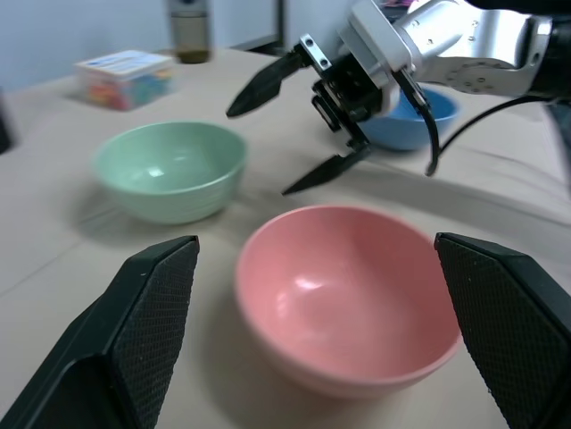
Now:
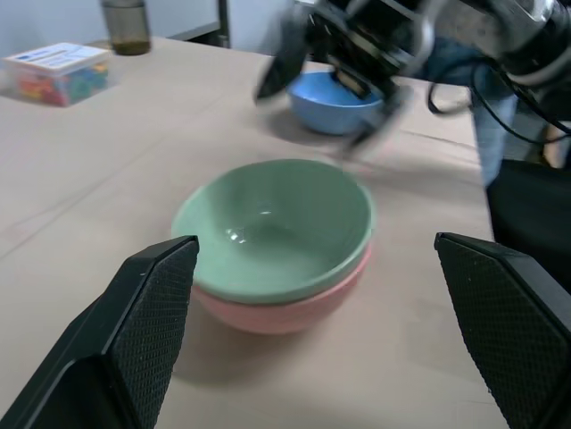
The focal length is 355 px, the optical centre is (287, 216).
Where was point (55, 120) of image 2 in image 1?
[117, 123]
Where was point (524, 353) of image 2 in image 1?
on the gripper
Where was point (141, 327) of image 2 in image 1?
on the gripper
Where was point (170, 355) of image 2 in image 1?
on the gripper
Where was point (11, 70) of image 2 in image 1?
[81, 75]
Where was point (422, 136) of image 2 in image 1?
[497, 157]
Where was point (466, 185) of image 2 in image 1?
[552, 216]
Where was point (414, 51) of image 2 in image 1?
moved
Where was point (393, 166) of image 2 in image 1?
[465, 190]
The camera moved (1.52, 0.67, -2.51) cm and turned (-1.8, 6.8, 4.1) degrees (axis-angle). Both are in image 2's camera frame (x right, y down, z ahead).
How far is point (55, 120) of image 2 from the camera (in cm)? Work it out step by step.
Match in image 1: (117, 123)
Lens distortion: small
Corrected for the turn = (117, 123) rotated by (1.8, -6.8, -4.1) degrees = (53, 119)
Disparity in x = 53 − 55 = -2 px, too small to triangulate
Depth by eye ≈ 48.4 cm
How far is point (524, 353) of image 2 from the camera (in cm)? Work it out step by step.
Match in image 1: it moves with the camera, so can't triangulate
Depth by eye ≈ 6.6 cm
